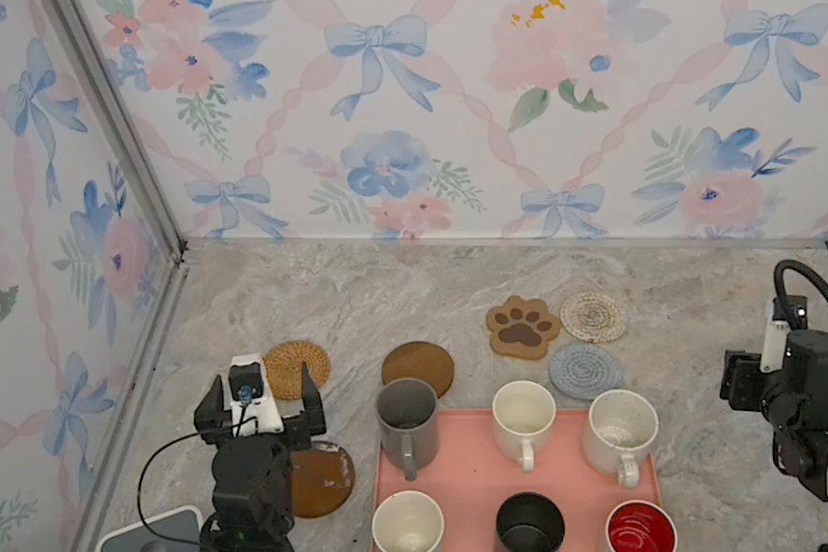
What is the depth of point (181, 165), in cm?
114.1
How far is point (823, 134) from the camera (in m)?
1.102
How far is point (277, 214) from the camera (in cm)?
123.0
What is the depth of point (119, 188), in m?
1.097
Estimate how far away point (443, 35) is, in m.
0.974
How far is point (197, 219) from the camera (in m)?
1.228
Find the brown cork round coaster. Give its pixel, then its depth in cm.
(414, 360), 106.5 cm
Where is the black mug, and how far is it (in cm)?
(530, 527), 88.8 cm
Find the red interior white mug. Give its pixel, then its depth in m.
(636, 544), 0.873 m
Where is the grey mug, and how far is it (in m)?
(410, 406), 0.895 m
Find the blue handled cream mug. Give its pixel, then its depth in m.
(409, 531), 0.893 m
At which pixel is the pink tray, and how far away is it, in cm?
(470, 473), 94.9 cm
